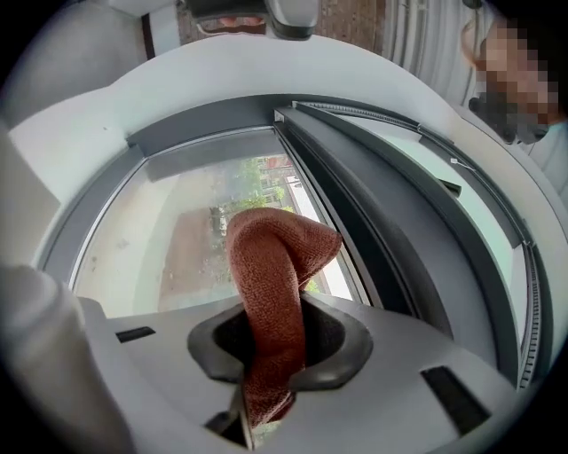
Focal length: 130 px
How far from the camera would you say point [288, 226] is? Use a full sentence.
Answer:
The depth at point [288, 226] is 0.087 m.
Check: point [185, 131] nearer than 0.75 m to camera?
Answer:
Yep
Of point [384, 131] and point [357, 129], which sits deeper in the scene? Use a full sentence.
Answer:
Of point [384, 131] and point [357, 129], the one farther from the camera is point [384, 131].
